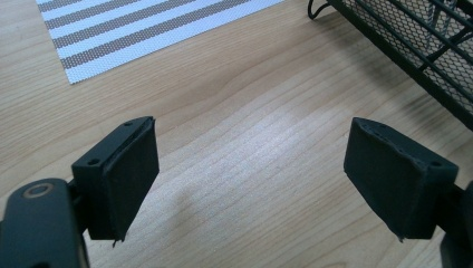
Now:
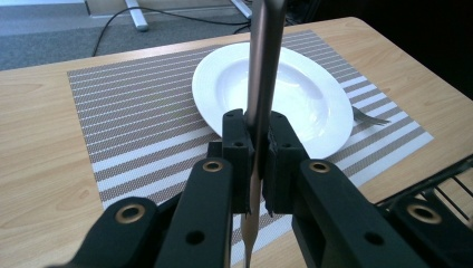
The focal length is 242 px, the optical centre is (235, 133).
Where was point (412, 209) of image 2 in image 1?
on the gripper
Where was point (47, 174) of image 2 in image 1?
out of view
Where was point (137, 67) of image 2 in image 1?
out of view
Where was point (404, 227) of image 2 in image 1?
on the gripper
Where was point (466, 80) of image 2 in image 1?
out of view
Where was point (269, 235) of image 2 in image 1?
[231, 15]
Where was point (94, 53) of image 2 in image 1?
out of view
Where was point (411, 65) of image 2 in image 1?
out of view
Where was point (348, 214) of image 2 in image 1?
on the gripper
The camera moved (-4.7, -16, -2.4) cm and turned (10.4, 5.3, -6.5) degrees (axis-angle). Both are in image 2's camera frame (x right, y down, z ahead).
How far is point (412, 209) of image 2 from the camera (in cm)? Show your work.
In image 1: it moves with the camera, so can't triangulate
Depth ≈ 6.1 cm
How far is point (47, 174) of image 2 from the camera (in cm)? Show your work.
In image 1: out of view, so can't triangulate
Depth ≈ 23.2 cm
